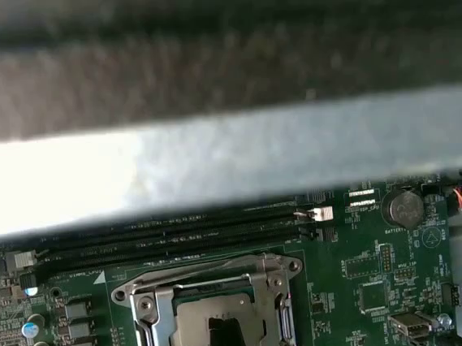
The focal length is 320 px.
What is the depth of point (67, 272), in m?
0.162
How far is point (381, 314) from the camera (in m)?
0.184
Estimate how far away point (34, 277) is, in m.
0.145
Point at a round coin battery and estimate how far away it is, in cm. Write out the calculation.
Location: (404, 208)
Edge pixels: (382, 202), (424, 214)
Size in pixels = √((424 - 382)² + (214 - 202)²) = 44 px
Physical size ≈ 2.4 cm
Distance from the camera = focal length · physical size / size in pixels = 320 · 2.4 / 44 = 17.5 cm
